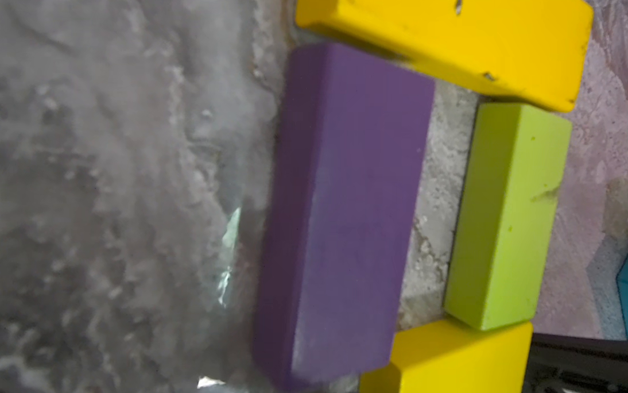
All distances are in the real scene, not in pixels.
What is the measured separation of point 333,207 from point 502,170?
0.191 feet

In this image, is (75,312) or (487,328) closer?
(75,312)

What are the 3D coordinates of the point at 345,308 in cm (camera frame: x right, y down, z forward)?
(0.7, 2.1, 7.7)

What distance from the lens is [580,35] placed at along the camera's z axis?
0.350 ft

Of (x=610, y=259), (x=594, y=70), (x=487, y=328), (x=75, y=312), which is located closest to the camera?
(x=75, y=312)

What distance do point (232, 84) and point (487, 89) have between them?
2.64 inches

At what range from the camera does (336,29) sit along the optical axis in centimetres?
7.2

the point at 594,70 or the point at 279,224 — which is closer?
the point at 279,224

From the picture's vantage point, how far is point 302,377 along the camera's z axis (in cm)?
7.4

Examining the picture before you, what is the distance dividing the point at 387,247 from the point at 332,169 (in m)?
0.022

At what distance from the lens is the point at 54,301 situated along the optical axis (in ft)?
0.212

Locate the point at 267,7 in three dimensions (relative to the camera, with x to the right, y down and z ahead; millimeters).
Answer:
(-8, -34, 74)

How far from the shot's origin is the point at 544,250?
0.386 ft

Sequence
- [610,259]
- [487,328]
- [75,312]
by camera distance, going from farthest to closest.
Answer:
[610,259]
[487,328]
[75,312]

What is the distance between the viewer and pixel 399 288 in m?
0.085

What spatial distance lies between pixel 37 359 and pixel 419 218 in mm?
86

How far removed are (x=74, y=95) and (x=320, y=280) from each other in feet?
0.159

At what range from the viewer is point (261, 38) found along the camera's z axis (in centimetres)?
7.4

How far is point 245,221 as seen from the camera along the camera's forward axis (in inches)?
3.12

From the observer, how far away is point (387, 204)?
0.079 metres

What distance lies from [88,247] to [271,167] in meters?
0.034

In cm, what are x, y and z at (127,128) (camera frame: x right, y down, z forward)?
(-3.0, -1.0, 6.6)

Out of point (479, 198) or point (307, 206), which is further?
point (479, 198)
